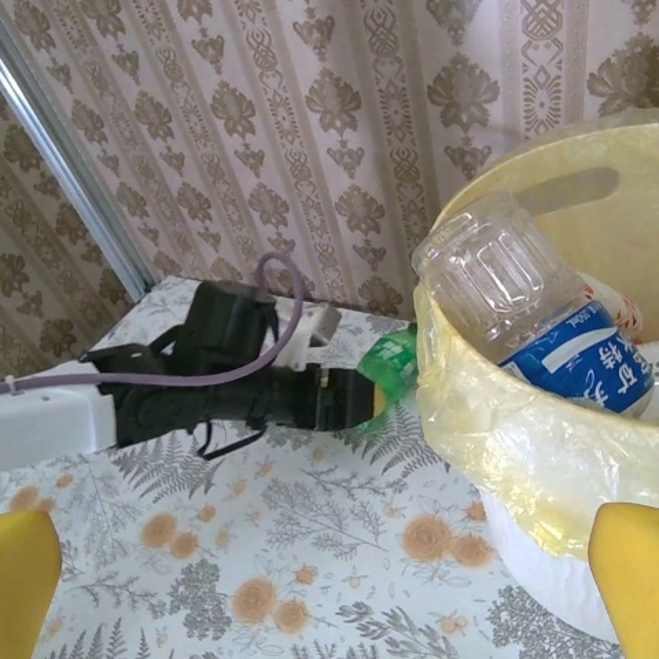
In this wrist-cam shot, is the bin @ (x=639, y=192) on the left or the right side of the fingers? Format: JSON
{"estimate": "right"}
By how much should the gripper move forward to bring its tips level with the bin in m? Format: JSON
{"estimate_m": 0.326}
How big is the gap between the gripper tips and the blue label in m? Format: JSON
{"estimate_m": 0.189}
